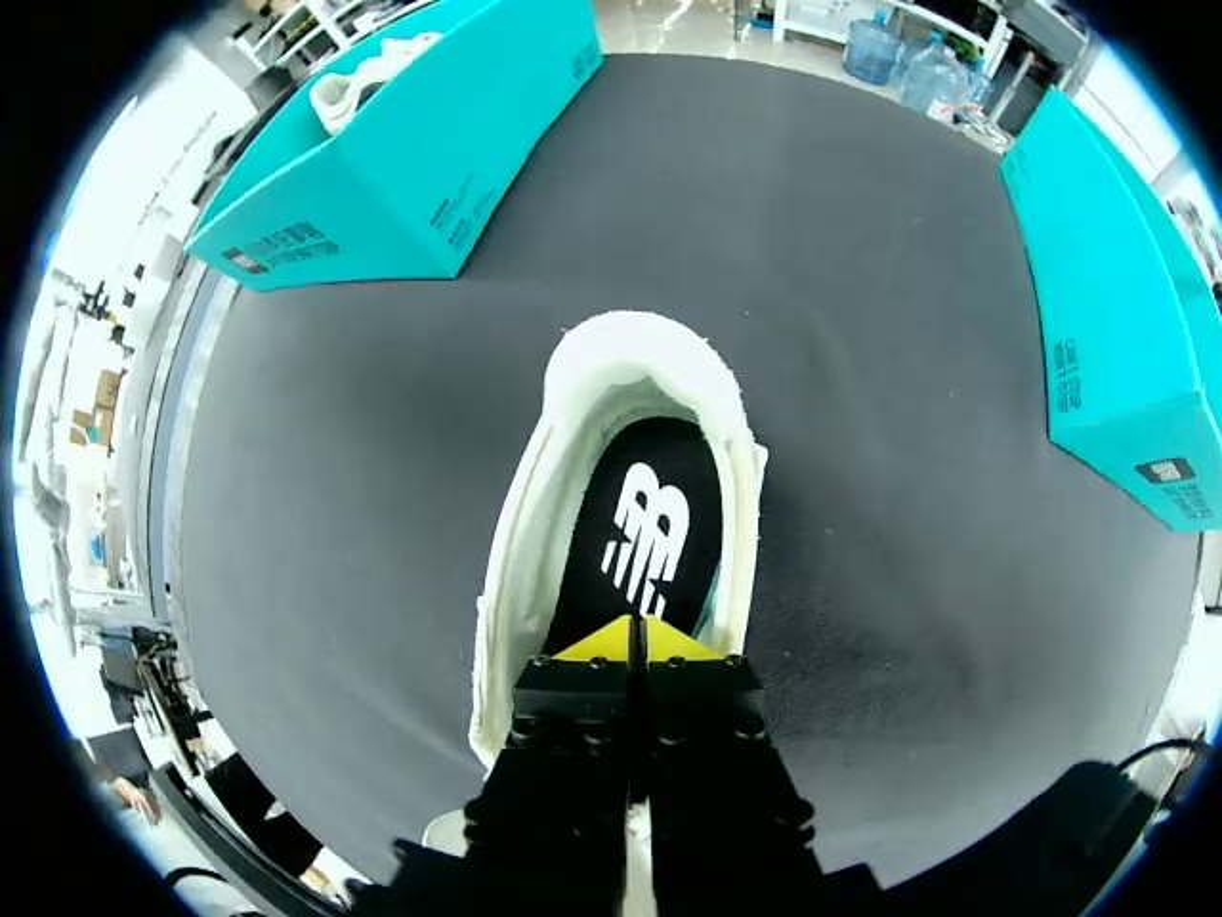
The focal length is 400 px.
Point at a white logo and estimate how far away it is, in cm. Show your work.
Position in the image: (652, 511)
Edges: (628, 600), (660, 488)
Size in pixels = sqrt((660 - 628)^2 + (600 - 488)^2) = 116 px
Physical size ≈ 4.4 cm
Distance from the camera = focal length * physical size / size in pixels = 400 * 4.4 / 116 = 15.2 cm
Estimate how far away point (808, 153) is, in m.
0.204
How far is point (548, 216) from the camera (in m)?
0.221
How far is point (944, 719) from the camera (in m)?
0.155
